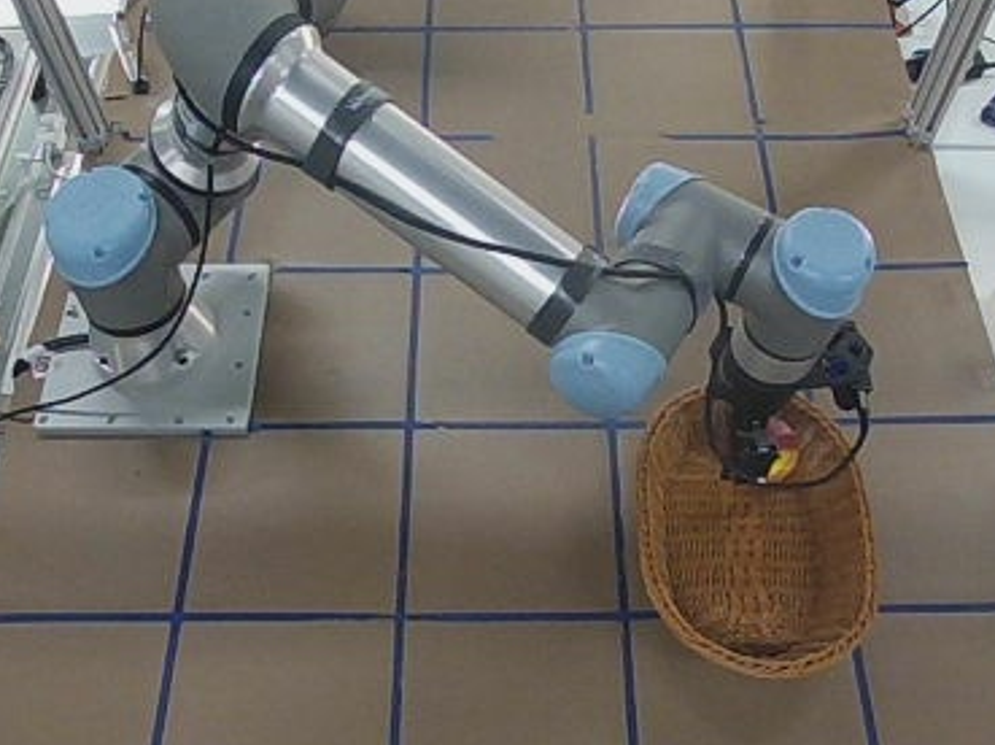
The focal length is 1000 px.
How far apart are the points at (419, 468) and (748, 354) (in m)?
0.442
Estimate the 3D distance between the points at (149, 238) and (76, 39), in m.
0.458
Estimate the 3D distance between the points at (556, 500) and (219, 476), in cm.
38.8
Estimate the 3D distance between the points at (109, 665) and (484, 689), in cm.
39.1
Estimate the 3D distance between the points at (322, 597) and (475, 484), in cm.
21.4
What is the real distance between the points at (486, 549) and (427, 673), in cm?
15.3
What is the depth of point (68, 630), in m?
1.054
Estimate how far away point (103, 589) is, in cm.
107.9
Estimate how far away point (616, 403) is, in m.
0.722
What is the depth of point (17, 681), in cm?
102.6
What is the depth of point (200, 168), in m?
1.058
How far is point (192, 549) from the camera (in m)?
1.100
